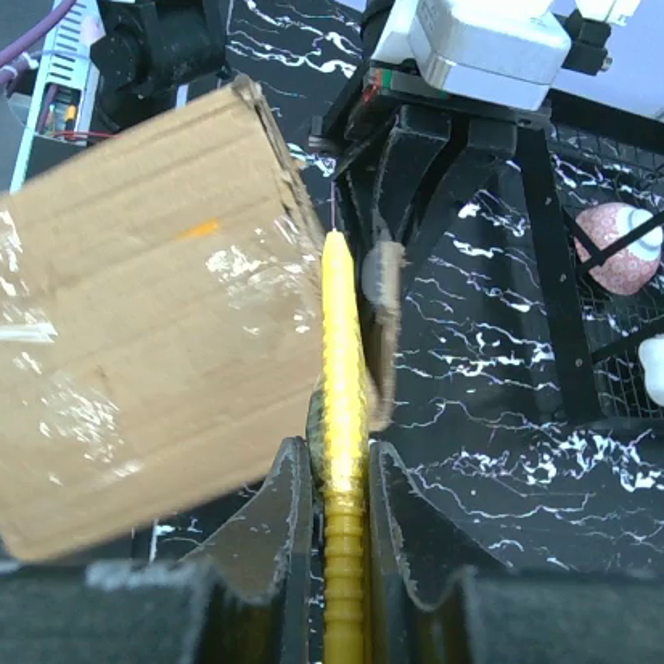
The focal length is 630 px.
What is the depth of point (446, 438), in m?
0.612
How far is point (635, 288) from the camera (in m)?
0.744
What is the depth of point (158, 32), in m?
0.448
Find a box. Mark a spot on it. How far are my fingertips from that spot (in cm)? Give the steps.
Where the fingertips would meet: at (343, 447), depth ≈ 14.9 cm
Box: at (103, 333), depth ≈ 25.3 cm
Forward = object depth - fingertip depth = 25.3 - 14.9 = 10.4 cm
Right of the fingertips ≈ -9.8 cm
Down from the fingertips ≈ -3.2 cm
Total distance = √(forward² + right² + down²) = √(10.4² + (-9.8)² + (-3.2)²) = 14.6 cm
